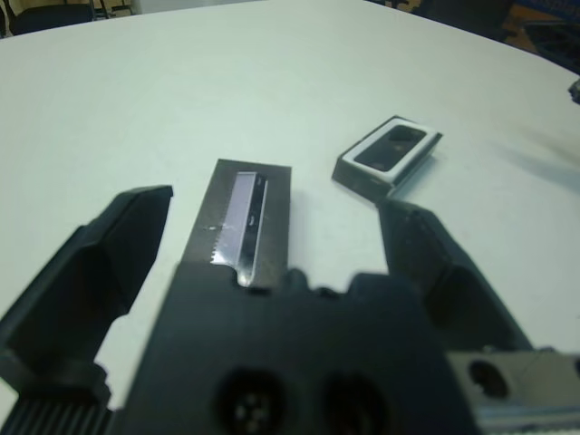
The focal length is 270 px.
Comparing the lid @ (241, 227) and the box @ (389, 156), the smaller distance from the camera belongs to the lid.
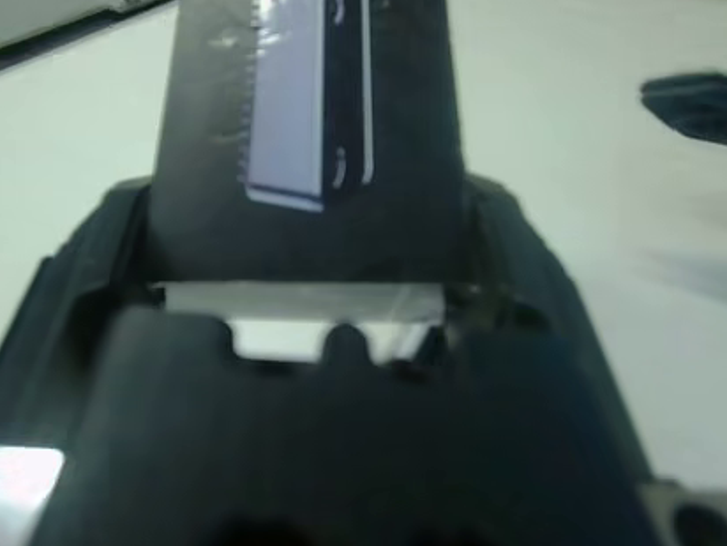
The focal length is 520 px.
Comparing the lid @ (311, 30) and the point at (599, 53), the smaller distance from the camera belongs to the lid @ (311, 30).
